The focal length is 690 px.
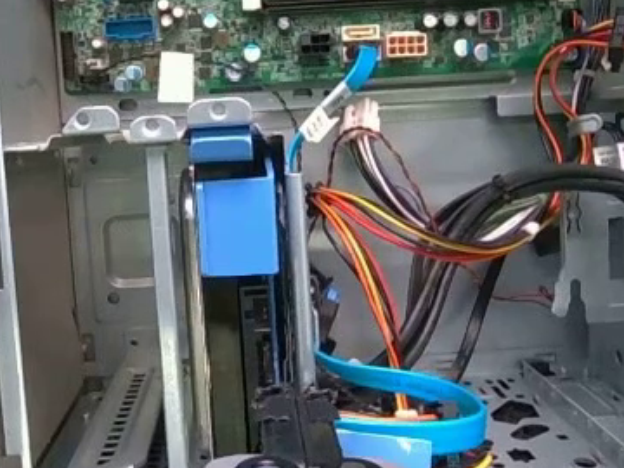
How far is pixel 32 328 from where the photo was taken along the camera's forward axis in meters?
0.26

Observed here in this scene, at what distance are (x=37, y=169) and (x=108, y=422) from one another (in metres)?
0.11

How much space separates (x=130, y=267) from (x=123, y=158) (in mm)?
56

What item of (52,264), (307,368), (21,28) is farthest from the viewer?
(52,264)

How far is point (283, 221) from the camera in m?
0.20

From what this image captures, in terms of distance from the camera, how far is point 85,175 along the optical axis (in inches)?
13.22

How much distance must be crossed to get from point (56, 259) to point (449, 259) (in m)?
0.17

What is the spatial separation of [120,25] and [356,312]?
0.599 ft

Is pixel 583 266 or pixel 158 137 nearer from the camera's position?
pixel 158 137

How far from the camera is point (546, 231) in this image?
350 millimetres

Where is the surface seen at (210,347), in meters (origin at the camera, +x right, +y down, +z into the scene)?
(-0.029, 0.032, 0.198)

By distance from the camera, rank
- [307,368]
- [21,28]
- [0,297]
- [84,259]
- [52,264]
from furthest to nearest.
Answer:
[84,259]
[52,264]
[21,28]
[307,368]
[0,297]

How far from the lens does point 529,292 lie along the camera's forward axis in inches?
14.48

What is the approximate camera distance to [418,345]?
0.963 ft

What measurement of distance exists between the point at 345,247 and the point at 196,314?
0.10 metres

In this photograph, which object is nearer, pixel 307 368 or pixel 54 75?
pixel 307 368

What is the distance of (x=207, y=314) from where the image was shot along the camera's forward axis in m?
0.20

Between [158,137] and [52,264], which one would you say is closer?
[158,137]

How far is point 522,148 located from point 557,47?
58 mm

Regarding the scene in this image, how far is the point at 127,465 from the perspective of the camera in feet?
0.79

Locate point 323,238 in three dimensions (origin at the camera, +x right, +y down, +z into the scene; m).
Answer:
(0.005, 0.002, 0.346)

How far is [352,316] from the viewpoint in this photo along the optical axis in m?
0.35

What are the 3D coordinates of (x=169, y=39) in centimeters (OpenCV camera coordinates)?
(-6.8, -9.2, 31.3)
